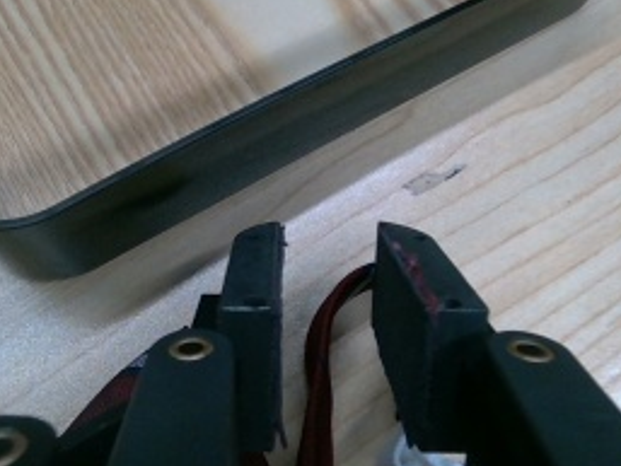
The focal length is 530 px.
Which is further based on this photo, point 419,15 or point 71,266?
point 419,15

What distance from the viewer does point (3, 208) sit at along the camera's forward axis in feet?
0.36

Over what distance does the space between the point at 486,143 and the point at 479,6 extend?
36mm

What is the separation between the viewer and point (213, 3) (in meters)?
0.14

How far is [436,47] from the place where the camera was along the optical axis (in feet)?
0.42

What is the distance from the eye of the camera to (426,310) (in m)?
0.07

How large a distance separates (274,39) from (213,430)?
0.11 m

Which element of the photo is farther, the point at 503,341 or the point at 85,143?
the point at 85,143

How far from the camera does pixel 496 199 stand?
0.14 metres

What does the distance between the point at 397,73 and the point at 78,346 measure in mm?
96

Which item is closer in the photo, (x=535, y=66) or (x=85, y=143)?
(x=85, y=143)

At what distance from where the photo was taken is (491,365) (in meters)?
0.07

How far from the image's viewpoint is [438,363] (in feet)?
0.24

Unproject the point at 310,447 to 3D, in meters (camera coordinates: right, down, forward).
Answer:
(0.000, 0.043, 0.105)

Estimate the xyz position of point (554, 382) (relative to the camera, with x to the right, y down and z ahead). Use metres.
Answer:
(0.029, 0.018, 0.065)

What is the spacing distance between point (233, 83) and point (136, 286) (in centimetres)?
5.5

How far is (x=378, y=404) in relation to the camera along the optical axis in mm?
113
